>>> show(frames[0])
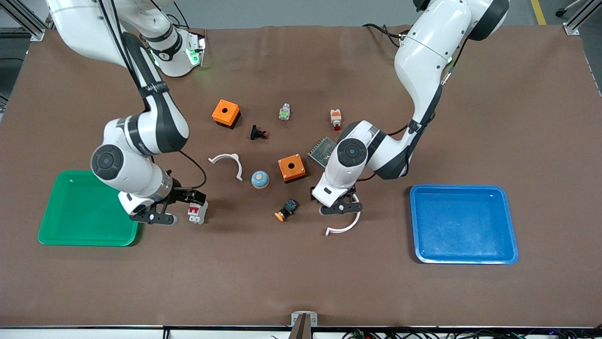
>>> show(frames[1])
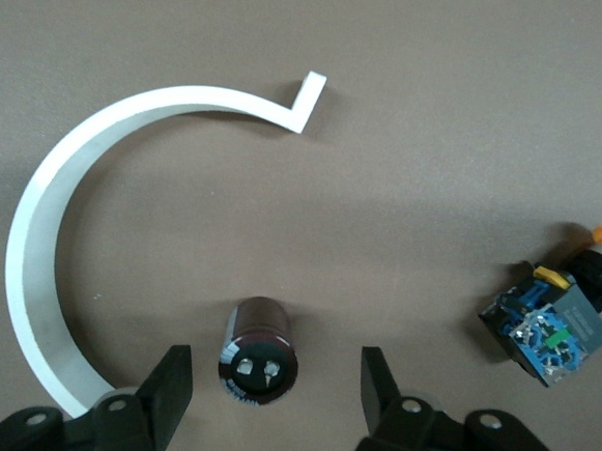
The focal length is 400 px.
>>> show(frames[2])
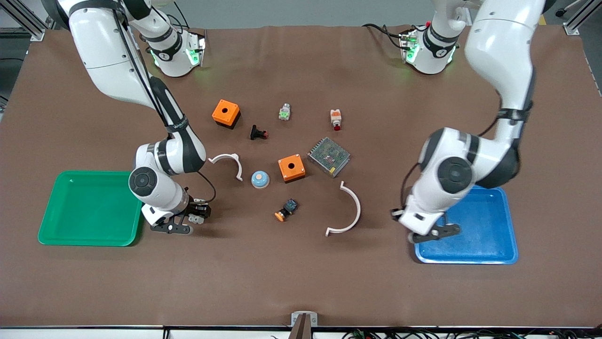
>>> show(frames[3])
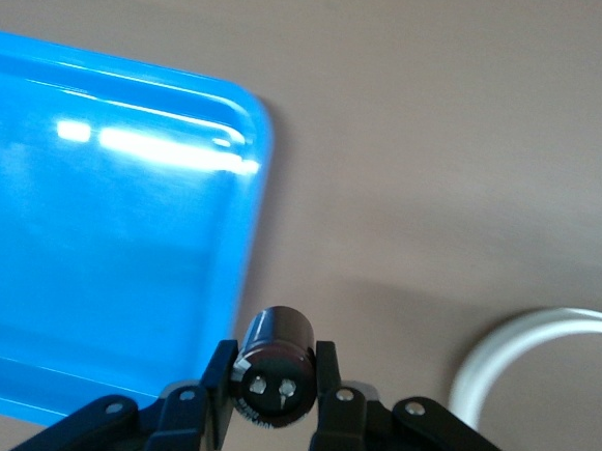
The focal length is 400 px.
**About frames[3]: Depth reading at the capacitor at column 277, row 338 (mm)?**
141 millimetres

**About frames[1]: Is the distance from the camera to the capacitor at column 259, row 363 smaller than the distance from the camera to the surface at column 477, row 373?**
yep

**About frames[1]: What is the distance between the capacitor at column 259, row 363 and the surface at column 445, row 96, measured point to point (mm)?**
144 millimetres

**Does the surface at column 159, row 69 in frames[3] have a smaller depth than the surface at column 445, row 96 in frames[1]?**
nope

